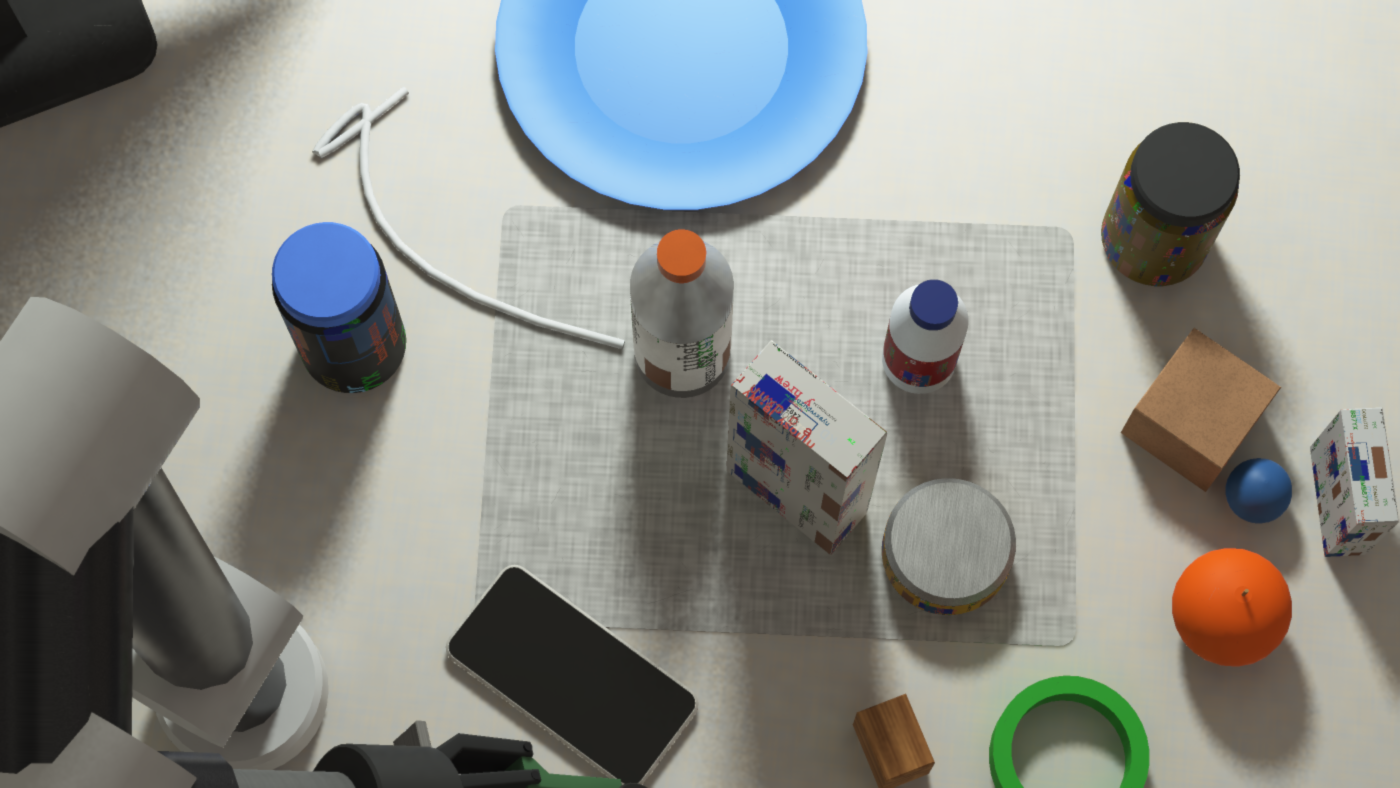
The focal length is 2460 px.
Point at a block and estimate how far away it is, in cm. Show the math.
Location: (893, 742)
Endpoints: (865, 754), (921, 731)
Apparent span = √((921 - 865)² + (754 - 731)²) = 61 px
Physical span ≈ 3.8 cm
Distance from the camera = focal length · physical span / apparent span = 2460 · 3.8 / 61 = 153.2 cm
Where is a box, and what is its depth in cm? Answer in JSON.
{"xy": [802, 447], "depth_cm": 145.9}
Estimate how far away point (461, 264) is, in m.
1.681
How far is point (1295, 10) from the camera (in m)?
1.743
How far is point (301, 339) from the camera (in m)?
1.560
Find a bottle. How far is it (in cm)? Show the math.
Location: (682, 315)
Endpoints: (631, 313), (732, 313)
Apparent span = 732 - 631 = 101 px
Physical span ≈ 6.3 cm
Distance from the camera = focal length · physical span / apparent span = 2460 · 6.3 / 101 = 153.4 cm
